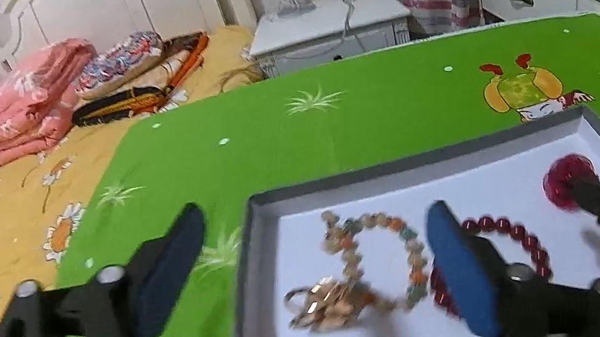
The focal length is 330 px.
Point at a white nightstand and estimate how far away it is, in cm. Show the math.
Pixel: (297, 41)
Edge pixels: (250, 49), (407, 8)
Apparent size = sqrt((407 - 250)^2 + (49 - 8)^2) = 162 px
True size: about 52.2 cm
Depth = focal length * true size / apparent size = 330 * 52.2 / 162 = 106.3 cm
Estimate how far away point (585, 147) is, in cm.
21.1
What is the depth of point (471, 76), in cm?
34.2
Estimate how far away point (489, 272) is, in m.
0.07
